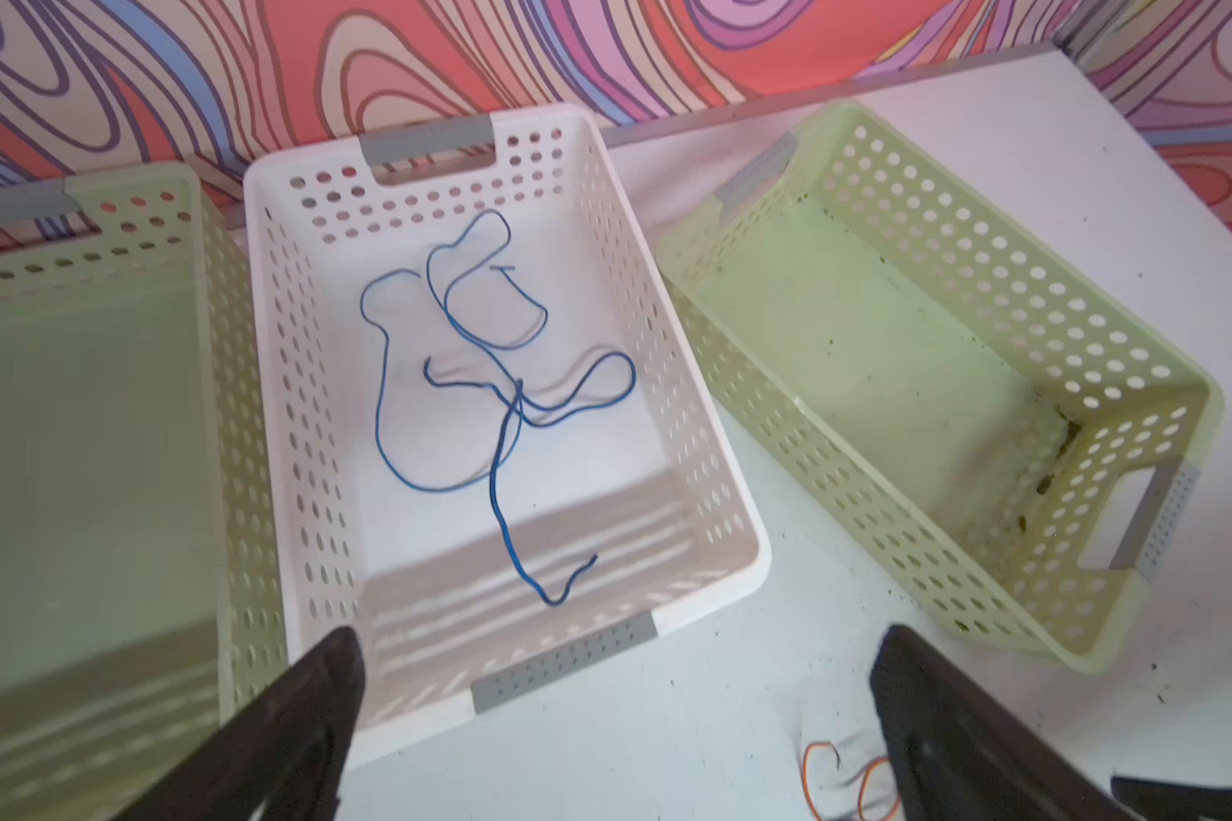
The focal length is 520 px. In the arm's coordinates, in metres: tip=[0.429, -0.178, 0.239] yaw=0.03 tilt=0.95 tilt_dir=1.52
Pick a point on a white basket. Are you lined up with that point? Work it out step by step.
White basket: at (318, 389)
Spot straight below the gripper: (575, 658)
Offset right in the picture ≈ -0.151 m
Offset up in the picture ≈ 0.132 m
Picture right, in the arm's axes = (cos(yaw), sin(yaw)) = (cos(0.03), sin(0.03)) = (1.000, 0.030)
Picture up, in the arm's axes = (-sin(yaw), cos(yaw)) = (-0.030, 1.000)
Move = offset right × picture right + offset up × picture up = -0.151 × (1.000, 0.030) + 0.132 × (-0.030, 1.000) = (-0.155, 0.127) m
Goal = tip + move = (0.429, -0.178) + (-0.155, 0.127) = (0.274, -0.051) m
Length of the move = √((-0.155)² + 0.127²) = 0.200 m
Lined up (within 0.02 m)? 0.200 ≥ 0.02, so no
